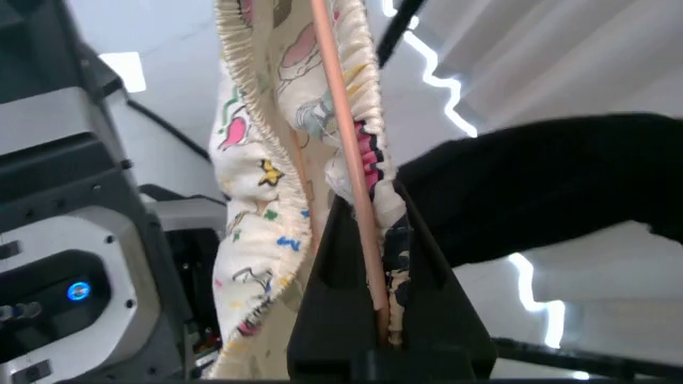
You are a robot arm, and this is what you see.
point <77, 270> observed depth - 31.6 centimetres
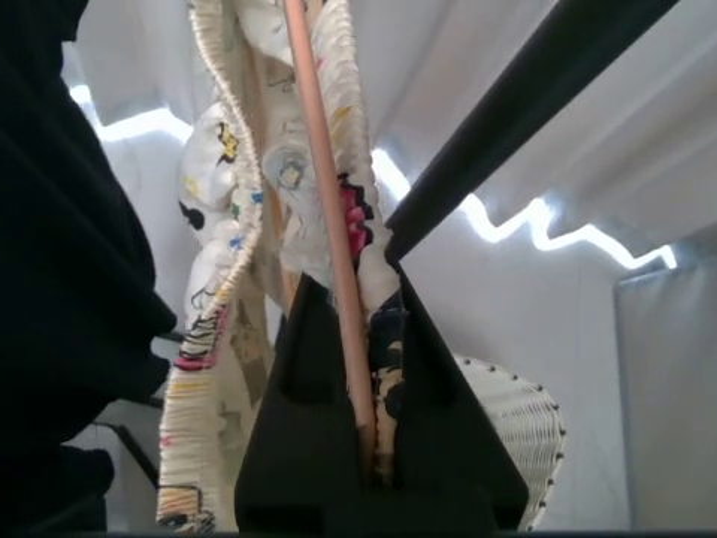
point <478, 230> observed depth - 135.9 centimetres
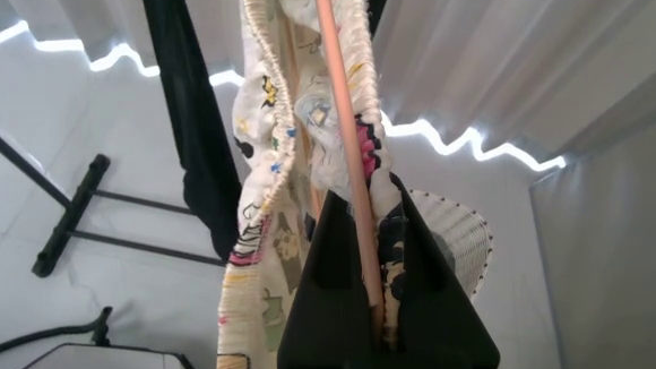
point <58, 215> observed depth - 115.5 centimetres
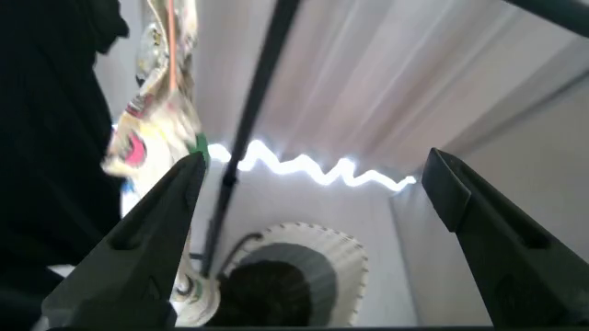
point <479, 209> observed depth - 15.1 centimetres
